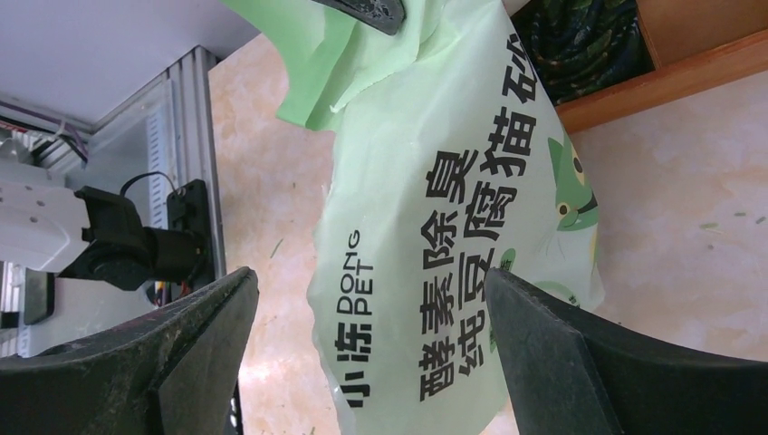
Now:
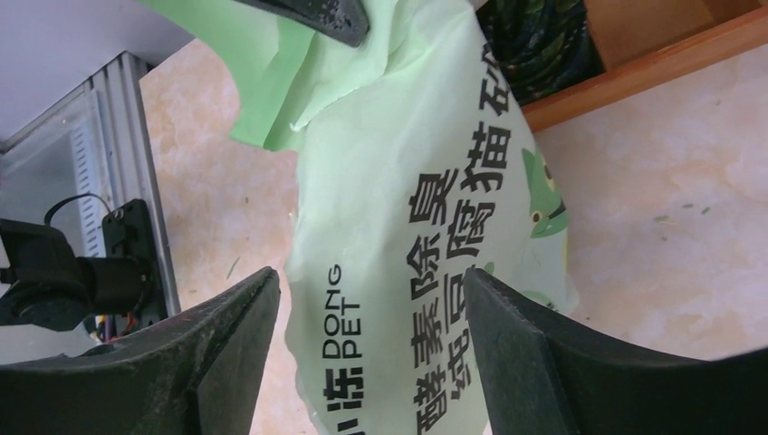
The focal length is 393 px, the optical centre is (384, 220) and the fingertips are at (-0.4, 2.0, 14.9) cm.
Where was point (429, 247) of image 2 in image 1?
[446, 223]
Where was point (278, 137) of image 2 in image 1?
[319, 118]
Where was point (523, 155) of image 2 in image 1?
[550, 144]
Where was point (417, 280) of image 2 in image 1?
[431, 252]
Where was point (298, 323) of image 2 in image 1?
[318, 280]
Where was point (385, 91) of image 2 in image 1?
[415, 76]
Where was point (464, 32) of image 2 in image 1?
[491, 20]
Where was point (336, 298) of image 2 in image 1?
[353, 260]
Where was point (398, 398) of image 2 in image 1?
[403, 358]
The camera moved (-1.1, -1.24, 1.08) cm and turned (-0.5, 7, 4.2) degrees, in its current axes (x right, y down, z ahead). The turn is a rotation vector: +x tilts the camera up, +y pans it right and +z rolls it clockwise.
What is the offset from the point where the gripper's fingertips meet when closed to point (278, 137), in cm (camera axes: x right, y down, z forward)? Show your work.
Match in image 1: (319, 118)
Lens distortion: small
Without the rotation = (319, 118) rotated by (0.5, -7, -4.2) degrees = (260, 118)
Disparity in y = 118 - 137 = -19 px
Pixels from centre = 118 - 220 = -102 px
Depth = (focal length * move down - pixels from centre * move ahead) / disparity = (393 * (-1.24) - (-102) * 1.08) / (-19) = (-487.32 - (-110.16)) / (-19) = -377.16 / (-19) = 19.9 cm
Right of the camera = (x - centre x) * depth / focal length = (278 - 384) * 19.9 / 393 = -5.4 cm
Down from the camera = (y - centre y) * depth / focal length = (137 - 220) * 19.9 / 393 = -4.2 cm
From the fingertips = (right, down, depth) - fingertips = (-5.4, -4.2, 19.9) - (-0.4, 2.0, 14.9) = (-5.0, -6.2, 5.0) cm
If I closed now, would that point be between the fingertips? no
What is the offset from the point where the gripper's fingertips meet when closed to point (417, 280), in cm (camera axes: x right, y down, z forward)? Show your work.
Match in image 1: (431, 252)
Lens distortion: small
Without the rotation = (431, 252) rotated by (0.5, -7, -4.2) degrees = (385, 247)
Disparity in y = 247 - 280 = -33 px
Pixels from centre = 247 - 220 = 27 px
Depth = (focal length * move down - pixels from centre * move ahead) / disparity = (393 * (-1.24) - 27 * 1.08) / (-33) = (-487.32 - 29.16) / (-33) = -516.48 / (-33) = 15.7 cm
Right of the camera = (x - centre x) * depth / focal length = (417 - 384) * 15.7 / 393 = 1.3 cm
Down from the camera = (y - centre y) * depth / focal length = (280 - 220) * 15.7 / 393 = 2.4 cm
From the fingertips = (right, down, depth) - fingertips = (1.3, 2.4, 15.7) - (-0.4, 2.0, 14.9) = (1.7, 0.4, 0.8) cm
If I closed now, would that point be between the fingertips? yes
